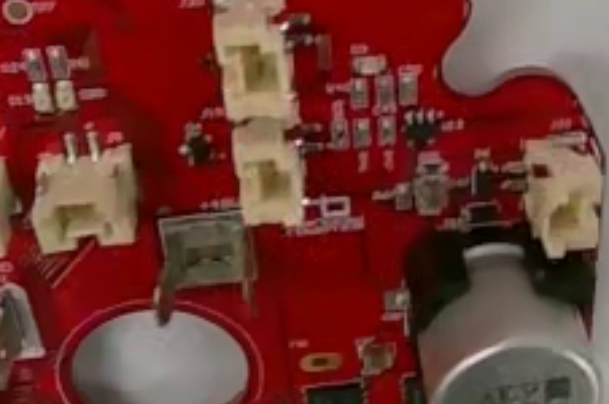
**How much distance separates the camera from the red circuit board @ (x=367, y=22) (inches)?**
Roughly 3.6 in.

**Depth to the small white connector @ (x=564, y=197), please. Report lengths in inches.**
Roughly 3.8 in.

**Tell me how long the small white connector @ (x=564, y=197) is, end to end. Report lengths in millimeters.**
Roughly 10 mm.

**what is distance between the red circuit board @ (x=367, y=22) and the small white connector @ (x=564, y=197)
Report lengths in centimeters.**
Roughly 2.4 cm.

